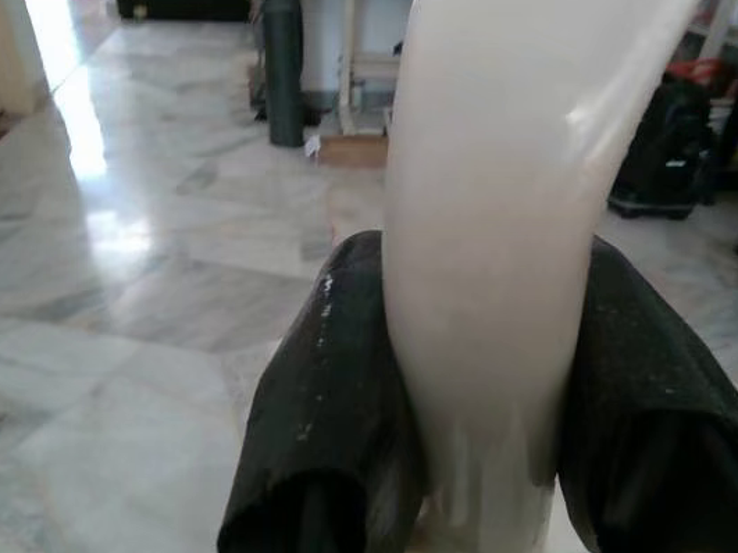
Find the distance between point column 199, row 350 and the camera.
113.8 centimeters
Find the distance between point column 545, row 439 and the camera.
6.6 centimeters
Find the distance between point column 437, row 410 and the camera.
6.4 centimeters
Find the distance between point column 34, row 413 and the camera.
99.7 centimeters
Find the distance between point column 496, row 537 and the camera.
7.4 centimeters
